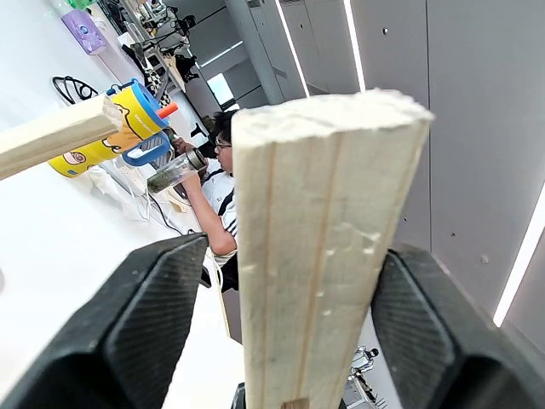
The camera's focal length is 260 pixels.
Pixel [17, 148] nearer to the lens than pixel [302, 266]?
Answer:
no
Checking: how far is pixel [220, 236] from pixel [17, 148]?
Answer:
846 mm
Looking at this photo, what's the depth of pixel [331, 154]?
Answer:
58 mm
Kindly provide the distance between pixel [302, 266] and pixel [100, 60].
Answer:
1332 mm
Which lies at the greater depth: pixel [220, 236] or pixel [346, 244]?
Answer:
pixel [220, 236]
